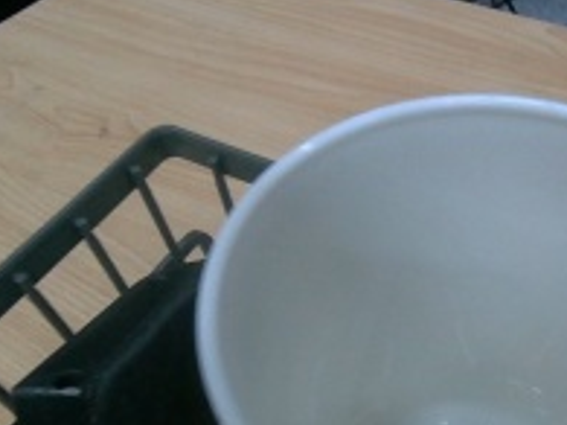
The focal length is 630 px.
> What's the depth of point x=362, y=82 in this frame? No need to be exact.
Approx. 14 in
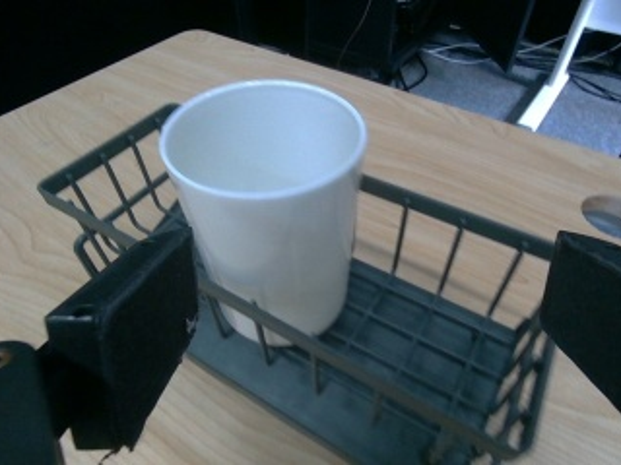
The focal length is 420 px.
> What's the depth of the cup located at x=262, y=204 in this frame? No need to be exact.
Approx. 5 in
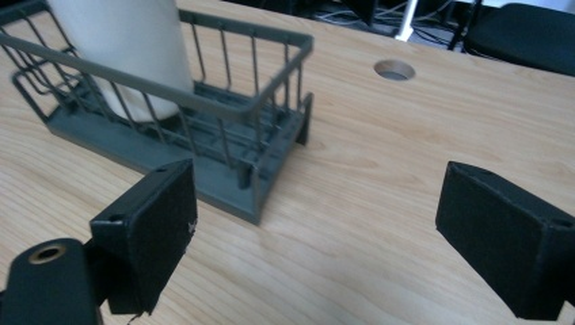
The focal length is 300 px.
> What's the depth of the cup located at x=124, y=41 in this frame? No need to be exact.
Approx. 7 in
